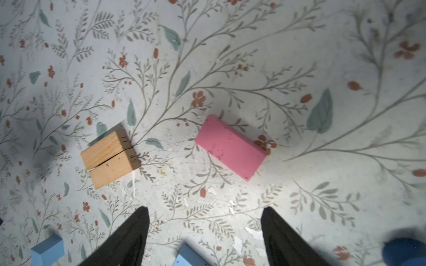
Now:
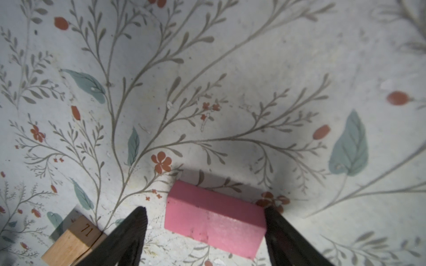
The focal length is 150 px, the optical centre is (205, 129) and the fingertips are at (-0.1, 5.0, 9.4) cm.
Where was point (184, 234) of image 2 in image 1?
[206, 148]
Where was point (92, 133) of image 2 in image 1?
[160, 69]
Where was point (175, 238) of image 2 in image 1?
[185, 162]
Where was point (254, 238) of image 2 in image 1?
[255, 161]
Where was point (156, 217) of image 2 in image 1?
[178, 141]
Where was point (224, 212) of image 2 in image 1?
[240, 137]
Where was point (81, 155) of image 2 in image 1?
[145, 82]
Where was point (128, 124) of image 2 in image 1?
[187, 68]
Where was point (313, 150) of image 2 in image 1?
[299, 109]
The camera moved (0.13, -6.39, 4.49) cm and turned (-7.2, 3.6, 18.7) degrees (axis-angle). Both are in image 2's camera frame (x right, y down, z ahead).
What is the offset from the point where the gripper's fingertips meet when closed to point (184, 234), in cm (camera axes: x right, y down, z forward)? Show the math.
Match in image 1: (206, 148)
Lens distortion: small
Corrected for the turn = (206, 148) rotated by (7.2, -3.6, -18.7) degrees = (200, 130)
Disparity in y = 130 - 234 = -104 px
Pixels from centre = 130 - 129 = 1 px
Depth = (focal length * move down - pixels from centre * move ahead) / disparity = (150 * (-6.39) - 1 * 4.49) / (-104) = (-958.5 - 4.49) / (-104) = -962.99 / (-104) = 9.3 cm
Right of the camera ~ -1.3 cm
Down from the camera ~ 6.1 cm
From the fingertips = (right, down, depth) - fingertips = (-1.3, 6.1, 9.3) - (-0.1, 5.0, 9.4) = (-1.2, 1.1, -0.1) cm
Would the fingertips close on that exact spot? yes
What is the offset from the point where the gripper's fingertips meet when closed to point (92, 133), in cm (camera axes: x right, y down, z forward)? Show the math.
Match in image 1: (160, 69)
Lens distortion: small
Corrected for the turn = (160, 69) rotated by (7.2, -3.6, -18.7) degrees = (125, 65)
Disparity in y = 65 - 133 = -68 px
Pixels from centre = 65 - 129 = -64 px
Depth = (focal length * move down - pixels from centre * move ahead) / disparity = (150 * (-6.39) - (-64) * 4.49) / (-68) = (-958.5 - (-287.36)) / (-68) = -671.14 / (-68) = 9.9 cm
Right of the camera = (x - centre x) * depth / focal length = (92 - 205) * 9.9 / 150 = -7.5 cm
Down from the camera = (y - centre y) * depth / focal length = (133 - 129) * 9.9 / 150 = 0.3 cm
From the fingertips = (right, down, depth) - fingertips = (-7.5, 0.3, 9.9) - (-0.1, 5.0, 9.4) = (-7.4, -4.7, 0.5) cm
Would the fingertips close on that exact spot? no
